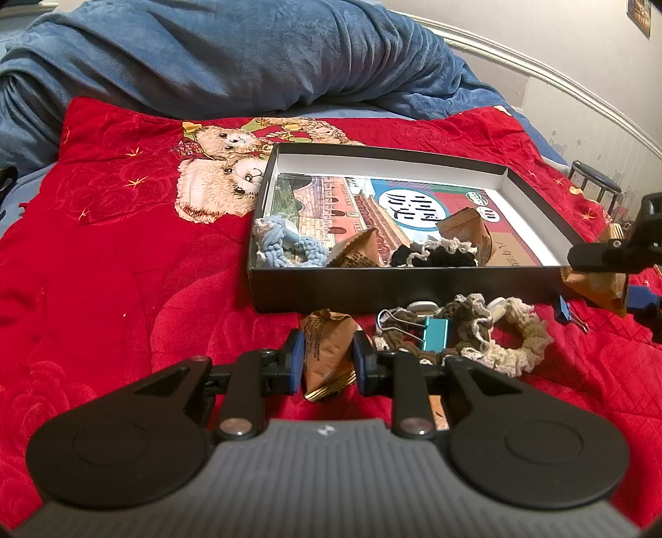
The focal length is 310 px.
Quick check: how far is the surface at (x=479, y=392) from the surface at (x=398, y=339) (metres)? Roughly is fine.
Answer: 0.12
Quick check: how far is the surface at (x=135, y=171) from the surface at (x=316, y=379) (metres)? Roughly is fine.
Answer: 0.34
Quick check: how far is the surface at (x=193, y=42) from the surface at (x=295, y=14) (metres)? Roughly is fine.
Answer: 0.20
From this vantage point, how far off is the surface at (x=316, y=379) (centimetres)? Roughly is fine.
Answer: 14
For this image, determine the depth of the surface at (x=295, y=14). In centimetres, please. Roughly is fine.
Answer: 45
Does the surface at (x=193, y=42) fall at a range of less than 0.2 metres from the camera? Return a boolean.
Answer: false
